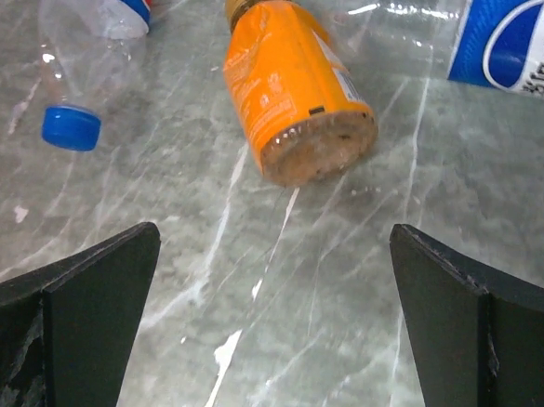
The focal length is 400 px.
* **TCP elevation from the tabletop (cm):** 7.6
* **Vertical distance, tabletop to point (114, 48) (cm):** 2.9
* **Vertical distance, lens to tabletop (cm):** 21.9
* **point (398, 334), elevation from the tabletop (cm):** 0.0
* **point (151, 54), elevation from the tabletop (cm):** 0.0
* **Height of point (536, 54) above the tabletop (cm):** 4.7
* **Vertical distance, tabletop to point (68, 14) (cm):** 5.3
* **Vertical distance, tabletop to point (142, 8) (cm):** 2.1
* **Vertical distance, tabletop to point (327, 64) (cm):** 5.3
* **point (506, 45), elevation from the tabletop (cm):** 4.9
